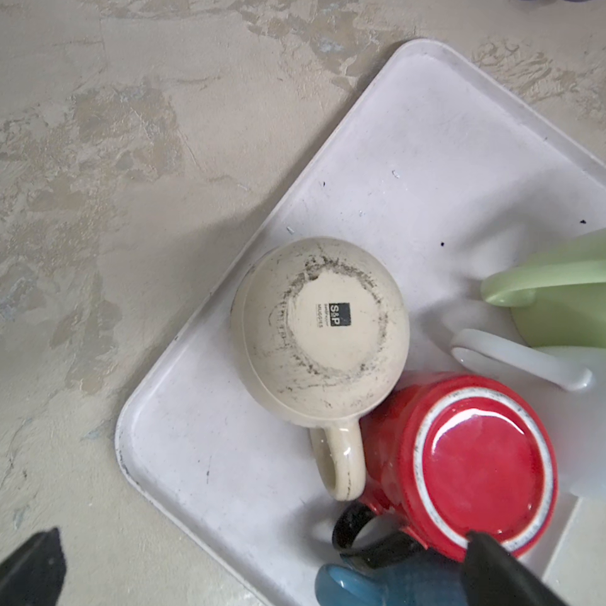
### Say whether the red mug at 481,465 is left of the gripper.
Nope

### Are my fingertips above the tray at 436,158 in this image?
Nope

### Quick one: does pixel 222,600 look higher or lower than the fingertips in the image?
Lower

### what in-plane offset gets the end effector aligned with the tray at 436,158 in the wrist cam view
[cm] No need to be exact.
right 14; up 1

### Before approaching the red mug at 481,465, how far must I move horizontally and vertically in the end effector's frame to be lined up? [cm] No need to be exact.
right 11; down 8

